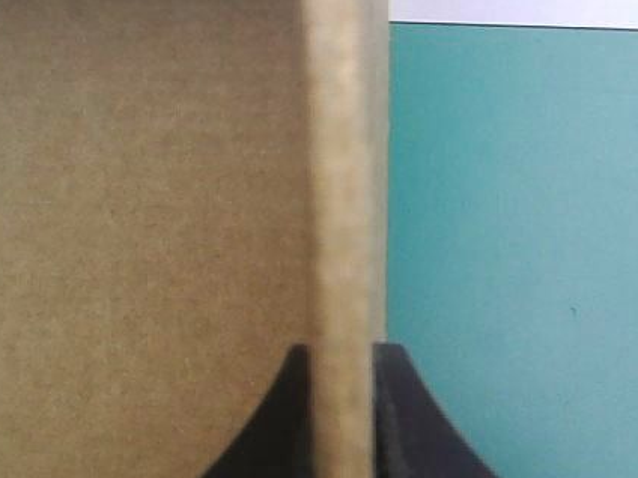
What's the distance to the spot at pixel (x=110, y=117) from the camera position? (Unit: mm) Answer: roughly 164 millimetres
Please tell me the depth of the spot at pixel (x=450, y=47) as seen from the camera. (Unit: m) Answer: roughly 0.551 metres
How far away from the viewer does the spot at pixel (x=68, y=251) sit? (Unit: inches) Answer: roughly 6.7 inches
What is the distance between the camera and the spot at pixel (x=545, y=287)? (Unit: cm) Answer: roughly 45.4 centimetres
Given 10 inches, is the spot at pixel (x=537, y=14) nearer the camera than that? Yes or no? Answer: no
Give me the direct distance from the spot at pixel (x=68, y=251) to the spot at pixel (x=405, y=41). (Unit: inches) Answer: roughly 17.4 inches
